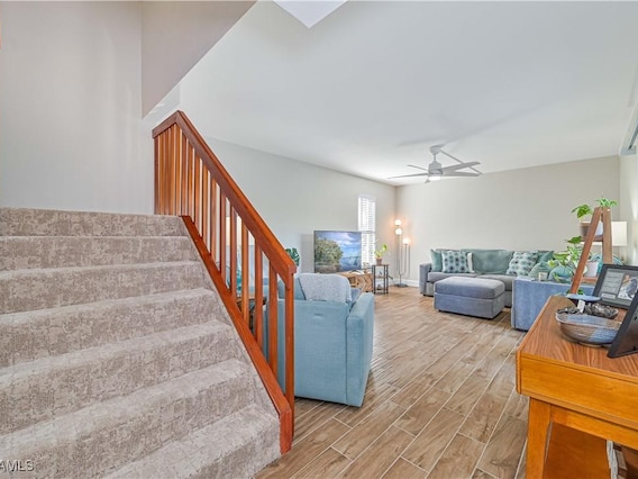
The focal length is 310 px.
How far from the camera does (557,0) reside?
188 cm

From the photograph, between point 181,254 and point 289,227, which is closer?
point 181,254

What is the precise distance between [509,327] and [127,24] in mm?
5750

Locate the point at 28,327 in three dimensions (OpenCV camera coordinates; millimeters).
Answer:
(-1265, 384, 1323)

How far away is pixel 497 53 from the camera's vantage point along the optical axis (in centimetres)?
239

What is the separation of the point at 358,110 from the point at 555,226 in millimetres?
4856

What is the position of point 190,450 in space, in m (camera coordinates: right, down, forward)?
(-0.55, 0.90, 1.31)

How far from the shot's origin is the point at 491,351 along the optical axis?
10.6 feet

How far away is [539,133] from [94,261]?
5173 millimetres

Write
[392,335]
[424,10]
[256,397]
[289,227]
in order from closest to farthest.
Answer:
[256,397]
[424,10]
[392,335]
[289,227]

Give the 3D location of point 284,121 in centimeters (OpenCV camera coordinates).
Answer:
(-43, -146, 382)

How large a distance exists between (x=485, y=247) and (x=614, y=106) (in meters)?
3.80

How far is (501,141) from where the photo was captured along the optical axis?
4503 millimetres

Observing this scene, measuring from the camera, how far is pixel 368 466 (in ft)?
5.22

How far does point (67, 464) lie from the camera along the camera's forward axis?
1.08 metres

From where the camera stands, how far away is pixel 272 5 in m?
1.95

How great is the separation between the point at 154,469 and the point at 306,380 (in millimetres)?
1161

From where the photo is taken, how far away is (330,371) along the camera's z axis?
2.14 m

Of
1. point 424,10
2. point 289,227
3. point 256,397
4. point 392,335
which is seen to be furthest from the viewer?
point 289,227

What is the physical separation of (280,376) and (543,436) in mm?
1520

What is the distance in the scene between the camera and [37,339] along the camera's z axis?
4.38 feet

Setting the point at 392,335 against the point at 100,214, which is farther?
the point at 392,335

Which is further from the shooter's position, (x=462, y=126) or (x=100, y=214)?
(x=462, y=126)
